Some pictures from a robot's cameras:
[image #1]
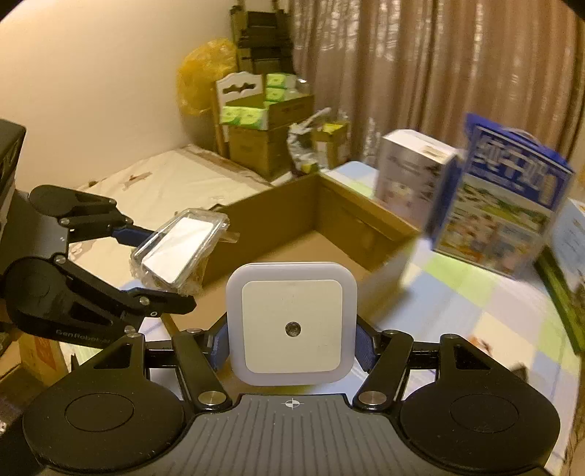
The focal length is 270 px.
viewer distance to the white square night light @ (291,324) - 11 centimetres
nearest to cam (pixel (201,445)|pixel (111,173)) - Pixel (201,445)
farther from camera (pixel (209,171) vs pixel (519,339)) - Pixel (209,171)
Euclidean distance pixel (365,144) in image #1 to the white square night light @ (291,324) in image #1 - 176 centimetres
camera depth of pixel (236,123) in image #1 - 114 centimetres
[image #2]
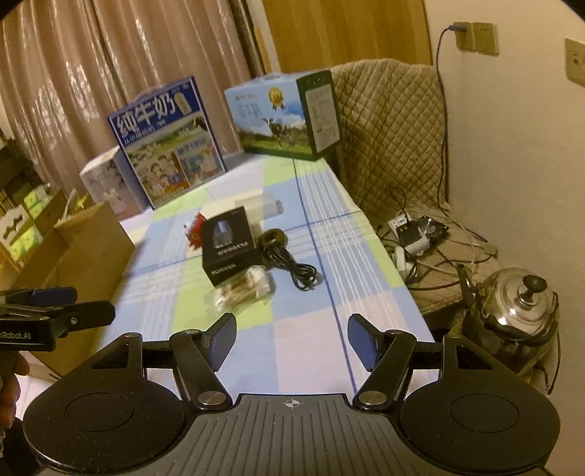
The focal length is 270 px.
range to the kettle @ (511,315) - 39 centimetres
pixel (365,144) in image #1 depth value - 164 centimetres
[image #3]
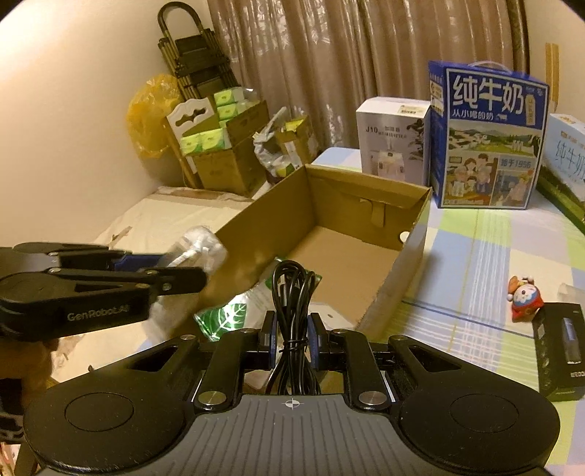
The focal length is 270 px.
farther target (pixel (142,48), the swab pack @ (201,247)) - Pixel (142,48)
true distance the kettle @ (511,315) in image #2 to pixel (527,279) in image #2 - 8 centimetres
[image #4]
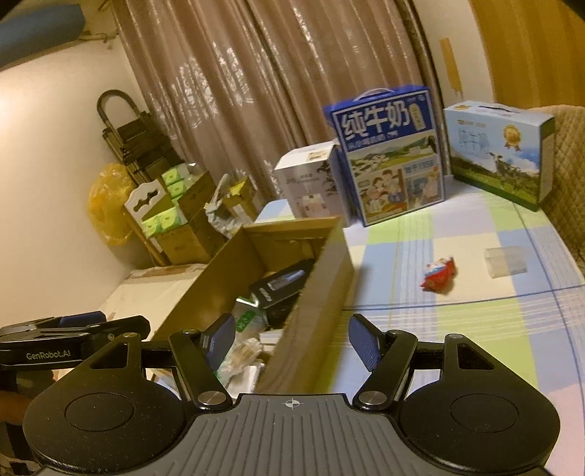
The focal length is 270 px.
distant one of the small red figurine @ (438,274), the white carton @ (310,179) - The white carton
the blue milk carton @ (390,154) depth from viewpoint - 52 centimetres
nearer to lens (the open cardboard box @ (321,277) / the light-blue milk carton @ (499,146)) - The open cardboard box
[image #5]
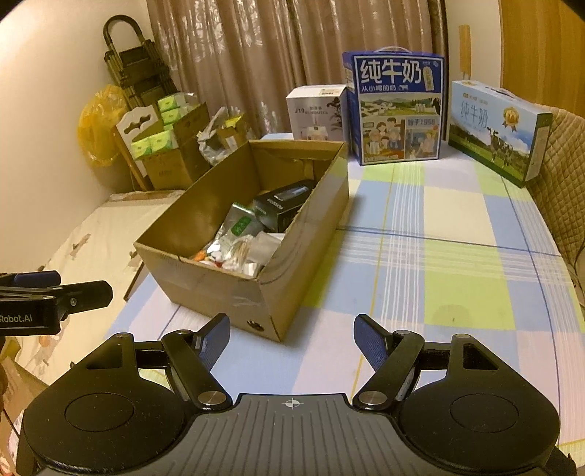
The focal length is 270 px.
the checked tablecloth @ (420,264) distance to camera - 40 centimetres
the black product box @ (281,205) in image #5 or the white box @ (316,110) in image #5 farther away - The white box
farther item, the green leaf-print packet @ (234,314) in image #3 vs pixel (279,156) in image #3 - Pixel (279,156) in image #3
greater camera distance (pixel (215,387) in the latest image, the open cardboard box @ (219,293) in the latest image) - The open cardboard box @ (219,293) in the latest image
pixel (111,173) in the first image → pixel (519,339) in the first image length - 191 centimetres
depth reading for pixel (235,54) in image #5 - 140 centimetres
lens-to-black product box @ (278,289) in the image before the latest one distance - 47 centimetres
